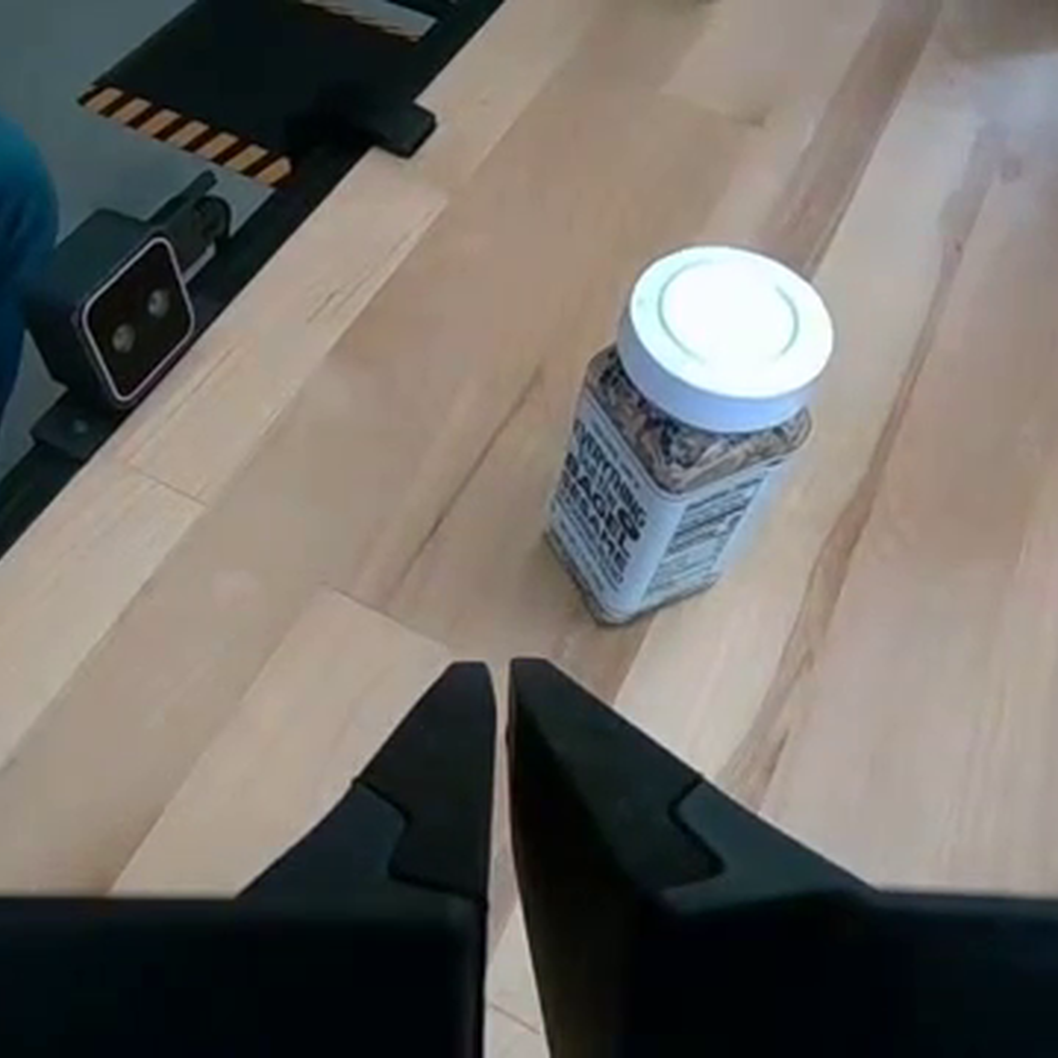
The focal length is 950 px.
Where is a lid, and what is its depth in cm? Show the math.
Location: (724, 348)
Endpoints: (632, 293), (811, 382)
Span in the image = √((811 − 632)² + (382 − 293)²) = 200 px
True span ≈ 4.2 cm
Distance from the camera = focal length × true span ÷ span in the image = 950 × 4.2 ÷ 200 = 19.9 cm
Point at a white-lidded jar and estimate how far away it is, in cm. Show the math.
Location: (689, 430)
Endpoints: (587, 383), (772, 486)
Span in the image = √((772 − 587)² + (486 − 383)²) = 212 px
True span ≈ 5.1 cm
Distance from the camera = focal length × true span ÷ span in the image = 950 × 5.1 ÷ 212 = 22.9 cm
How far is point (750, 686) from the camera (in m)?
0.277
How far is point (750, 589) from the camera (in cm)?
29.3
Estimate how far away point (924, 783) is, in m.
0.262
